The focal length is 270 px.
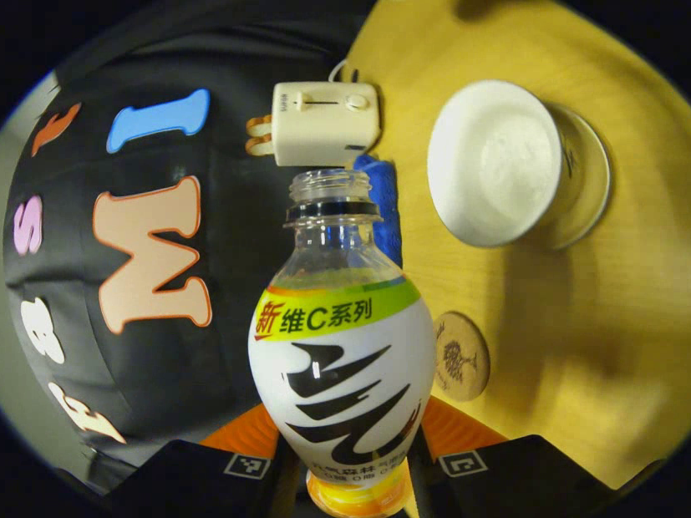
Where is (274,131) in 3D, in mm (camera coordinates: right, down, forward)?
(-92, -187, 301)

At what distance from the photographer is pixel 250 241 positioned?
62.6cm

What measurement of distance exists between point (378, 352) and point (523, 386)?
13.6 centimetres

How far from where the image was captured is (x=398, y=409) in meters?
0.071

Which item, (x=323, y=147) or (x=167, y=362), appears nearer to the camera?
(x=323, y=147)

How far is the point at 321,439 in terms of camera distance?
0.231 feet

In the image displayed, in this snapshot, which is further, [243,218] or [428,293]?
[243,218]

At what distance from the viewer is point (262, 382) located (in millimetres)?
76

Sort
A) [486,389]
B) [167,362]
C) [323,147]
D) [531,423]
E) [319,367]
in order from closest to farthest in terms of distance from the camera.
[319,367]
[531,423]
[486,389]
[323,147]
[167,362]

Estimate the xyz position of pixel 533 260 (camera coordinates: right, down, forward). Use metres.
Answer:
(0.113, -0.001, 0.133)

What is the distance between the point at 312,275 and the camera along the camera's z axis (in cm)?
8.2

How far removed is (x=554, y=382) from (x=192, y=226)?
27.43 inches

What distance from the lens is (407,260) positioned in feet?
0.970

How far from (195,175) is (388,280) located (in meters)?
0.663

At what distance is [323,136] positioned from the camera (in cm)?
32.0

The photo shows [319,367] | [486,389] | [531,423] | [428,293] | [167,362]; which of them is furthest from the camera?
[167,362]

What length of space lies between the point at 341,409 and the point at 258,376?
3.0 cm

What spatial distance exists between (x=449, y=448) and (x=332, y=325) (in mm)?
69

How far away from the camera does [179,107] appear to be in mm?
510

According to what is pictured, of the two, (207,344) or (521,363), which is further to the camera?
(207,344)

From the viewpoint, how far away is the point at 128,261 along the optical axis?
0.510 meters

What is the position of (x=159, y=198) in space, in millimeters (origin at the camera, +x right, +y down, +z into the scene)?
(-462, -179, 534)

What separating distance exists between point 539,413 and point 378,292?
15.2 centimetres
